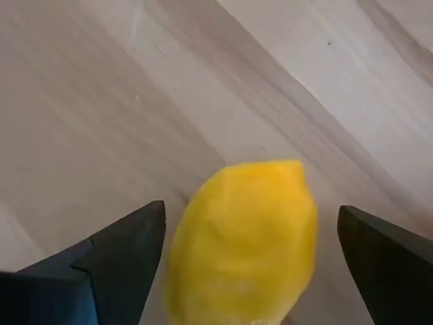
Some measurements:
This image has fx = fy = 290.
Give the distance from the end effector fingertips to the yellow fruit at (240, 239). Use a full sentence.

The yellow fruit at (240, 239) is located 3 centimetres from the end effector's fingertips.

